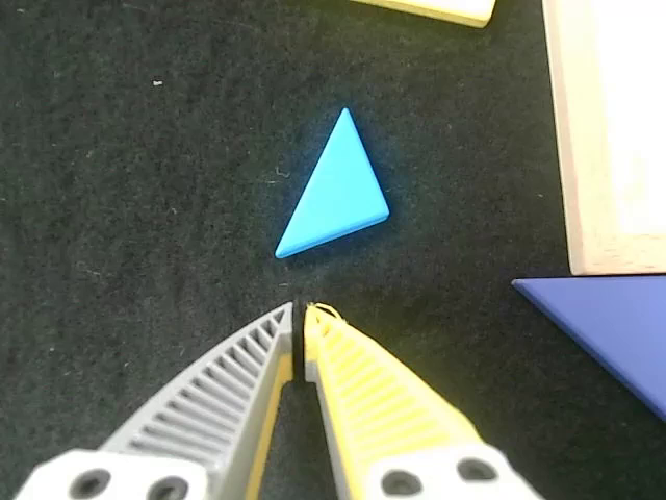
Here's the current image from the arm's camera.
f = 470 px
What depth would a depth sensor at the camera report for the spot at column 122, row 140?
The spot at column 122, row 140 lies at roughly 145 mm from the camera.
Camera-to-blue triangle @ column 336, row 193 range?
The distance between the lens and the blue triangle @ column 336, row 193 is 132 mm.
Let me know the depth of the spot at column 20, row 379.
The spot at column 20, row 379 has a depth from the camera of 139 mm.
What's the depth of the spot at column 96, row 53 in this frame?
From where the picture was taken, the spot at column 96, row 53 is about 150 mm away.
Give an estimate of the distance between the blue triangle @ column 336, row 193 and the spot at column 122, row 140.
Taking depth into account, the blue triangle @ column 336, row 193 and the spot at column 122, row 140 are 69 mm apart.
